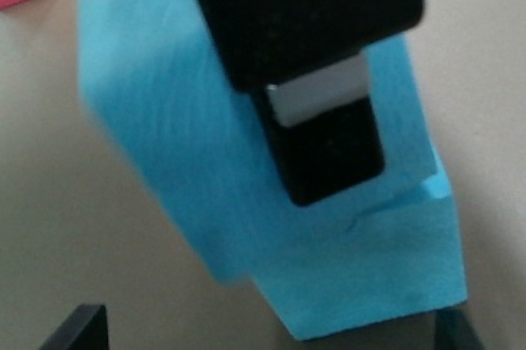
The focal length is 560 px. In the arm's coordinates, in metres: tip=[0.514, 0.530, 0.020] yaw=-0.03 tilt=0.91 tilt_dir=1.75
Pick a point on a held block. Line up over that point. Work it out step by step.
Held block: pixel (159, 123)
Where the gripper would land: (276, 320)
Error right in the image: about 0.006 m, after correcting for the viewing angle (in raw pixels, the point is left of the landing spot)
Error up in the image: about 0.000 m
Image right, in the arm's axes = (cos(yaw), sin(yaw)) = (cos(-0.03), sin(-0.03)) = (1.000, -0.030)
Image up, in the arm's axes = (-sin(yaw), cos(yaw)) = (0.030, 1.000)
Move = error right * image right + error up * image up = 0.006 * (1.000, -0.030) + 0.000 * (0.030, 1.000) = (0.006, 0.000) m
Goal = tip + move = (0.514, 0.530) + (0.006, 0.000) = (0.520, 0.530) m
Distance to move = sqrt(0.006^2 + 0.000^2) = 0.006 m
Lined up before moving (within 0.02 m)? 0.006 < 0.02, so yes
